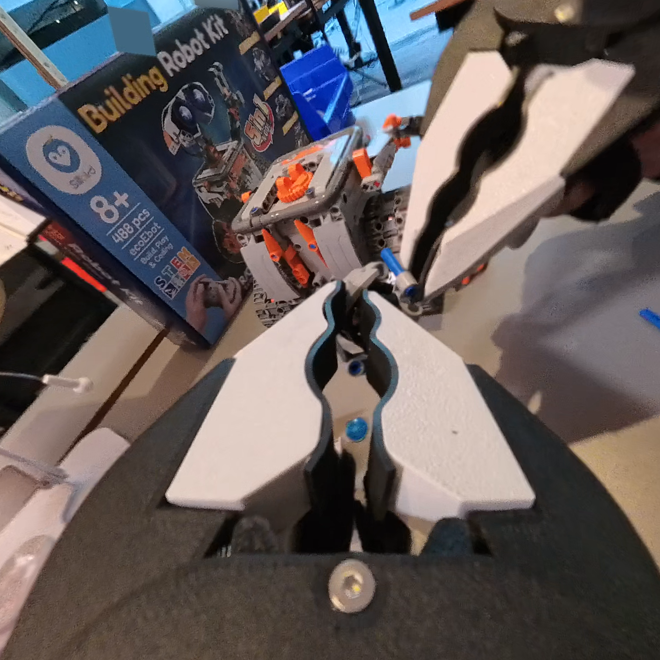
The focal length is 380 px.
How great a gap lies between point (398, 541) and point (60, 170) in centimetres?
33.2

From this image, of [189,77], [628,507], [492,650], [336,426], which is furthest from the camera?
[189,77]

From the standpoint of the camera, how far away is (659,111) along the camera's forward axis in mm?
111

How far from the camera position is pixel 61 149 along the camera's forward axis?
0.283 metres

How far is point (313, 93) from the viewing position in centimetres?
65.9

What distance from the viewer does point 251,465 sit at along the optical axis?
0.231 ft

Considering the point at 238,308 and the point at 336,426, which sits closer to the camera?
the point at 336,426

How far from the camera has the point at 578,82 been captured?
0.402 ft

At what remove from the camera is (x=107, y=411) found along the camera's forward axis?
0.418 metres

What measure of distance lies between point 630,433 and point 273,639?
0.202 metres

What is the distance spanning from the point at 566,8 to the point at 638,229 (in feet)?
0.575

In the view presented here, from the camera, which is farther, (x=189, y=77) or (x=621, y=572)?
(x=189, y=77)

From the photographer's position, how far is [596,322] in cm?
21.6

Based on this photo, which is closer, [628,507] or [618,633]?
[618,633]

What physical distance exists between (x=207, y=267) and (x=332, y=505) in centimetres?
26.8

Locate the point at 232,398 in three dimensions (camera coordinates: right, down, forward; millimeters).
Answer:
(-21, 15, 85)

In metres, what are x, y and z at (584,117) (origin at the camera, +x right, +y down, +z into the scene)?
(0.085, -0.071, 0.119)

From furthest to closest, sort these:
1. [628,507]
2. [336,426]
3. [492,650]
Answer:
1. [336,426]
2. [628,507]
3. [492,650]

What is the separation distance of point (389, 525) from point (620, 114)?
0.667 feet

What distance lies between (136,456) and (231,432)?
1.7cm

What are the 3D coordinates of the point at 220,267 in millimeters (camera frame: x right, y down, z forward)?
(-113, -64, 401)

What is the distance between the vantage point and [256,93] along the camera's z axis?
429 mm

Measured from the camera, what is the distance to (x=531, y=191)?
123 millimetres
